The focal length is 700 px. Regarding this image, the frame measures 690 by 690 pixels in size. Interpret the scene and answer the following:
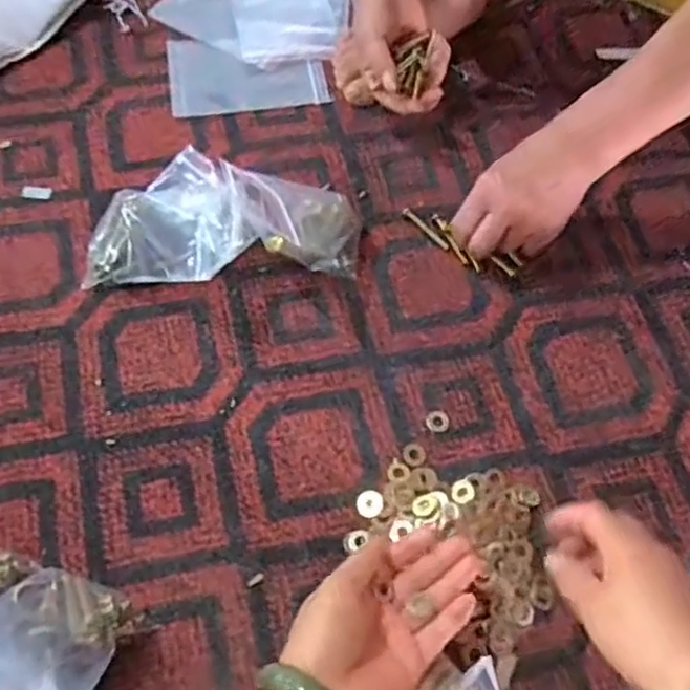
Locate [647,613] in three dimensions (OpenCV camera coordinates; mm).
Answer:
(159, 141, 366)

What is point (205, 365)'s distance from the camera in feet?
1.800

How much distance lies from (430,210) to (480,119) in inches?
4.64

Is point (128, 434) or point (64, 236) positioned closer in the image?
point (128, 434)

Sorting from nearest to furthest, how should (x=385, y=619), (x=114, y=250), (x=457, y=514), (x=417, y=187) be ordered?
(x=385, y=619), (x=457, y=514), (x=114, y=250), (x=417, y=187)

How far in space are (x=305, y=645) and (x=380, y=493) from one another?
15.0 centimetres

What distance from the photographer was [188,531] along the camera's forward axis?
0.492 metres

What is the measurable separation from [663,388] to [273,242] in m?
0.331

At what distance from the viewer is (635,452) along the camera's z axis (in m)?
0.532

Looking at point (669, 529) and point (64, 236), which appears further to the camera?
point (64, 236)

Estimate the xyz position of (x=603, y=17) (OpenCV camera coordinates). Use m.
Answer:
(0.275, -0.349, 0.743)

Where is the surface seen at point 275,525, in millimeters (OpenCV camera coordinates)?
(-50, 129, 497)

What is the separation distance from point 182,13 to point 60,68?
135 mm

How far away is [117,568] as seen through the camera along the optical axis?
0.475m

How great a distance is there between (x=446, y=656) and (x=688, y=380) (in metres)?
0.296

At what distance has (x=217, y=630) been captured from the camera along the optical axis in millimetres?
465

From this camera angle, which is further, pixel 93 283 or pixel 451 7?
pixel 451 7

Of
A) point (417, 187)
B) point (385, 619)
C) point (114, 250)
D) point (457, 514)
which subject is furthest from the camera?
point (417, 187)

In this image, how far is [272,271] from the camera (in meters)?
0.592

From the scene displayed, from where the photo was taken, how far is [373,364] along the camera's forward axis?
55.7 centimetres

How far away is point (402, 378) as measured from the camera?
0.552 meters

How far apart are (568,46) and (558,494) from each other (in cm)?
48.1

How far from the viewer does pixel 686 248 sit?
2.019 ft
